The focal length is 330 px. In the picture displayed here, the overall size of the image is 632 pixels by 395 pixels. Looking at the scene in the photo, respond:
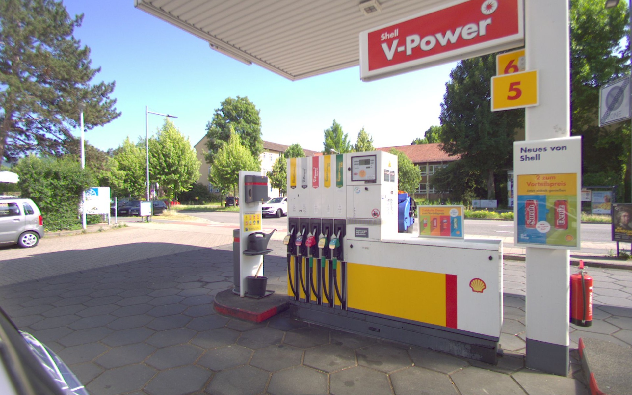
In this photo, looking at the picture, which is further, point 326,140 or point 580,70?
point 326,140

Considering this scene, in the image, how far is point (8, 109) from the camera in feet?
55.7

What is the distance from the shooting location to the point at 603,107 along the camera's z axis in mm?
31074

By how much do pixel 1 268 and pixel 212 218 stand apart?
838 inches

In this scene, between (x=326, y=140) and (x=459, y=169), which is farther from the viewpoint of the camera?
(x=326, y=140)

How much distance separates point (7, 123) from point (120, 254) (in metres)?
17.4

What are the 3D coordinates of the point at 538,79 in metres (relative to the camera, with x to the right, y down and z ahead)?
(1.87, -0.93, 2.69)

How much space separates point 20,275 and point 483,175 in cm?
3944

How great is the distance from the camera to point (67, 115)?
1887cm

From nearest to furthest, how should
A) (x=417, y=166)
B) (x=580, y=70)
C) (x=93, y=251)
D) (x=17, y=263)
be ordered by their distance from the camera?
(x=580, y=70)
(x=17, y=263)
(x=93, y=251)
(x=417, y=166)

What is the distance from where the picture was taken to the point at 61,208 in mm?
14134

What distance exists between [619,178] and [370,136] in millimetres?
23190

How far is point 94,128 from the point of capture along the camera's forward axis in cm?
2120

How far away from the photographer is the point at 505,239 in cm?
306

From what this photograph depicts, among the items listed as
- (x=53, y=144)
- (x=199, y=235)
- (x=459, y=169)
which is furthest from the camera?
(x=459, y=169)

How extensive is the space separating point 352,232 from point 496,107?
1757 millimetres

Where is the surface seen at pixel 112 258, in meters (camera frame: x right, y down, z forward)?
(-5.21, 1.57, 8.59)

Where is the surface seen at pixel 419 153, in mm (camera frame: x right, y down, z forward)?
(25068, -9677, 75614)

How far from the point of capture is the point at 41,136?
23.6 metres

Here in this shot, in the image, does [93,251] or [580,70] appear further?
[93,251]

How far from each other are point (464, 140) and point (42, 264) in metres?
35.2

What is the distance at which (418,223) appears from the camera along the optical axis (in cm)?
332

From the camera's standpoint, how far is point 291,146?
6912 centimetres
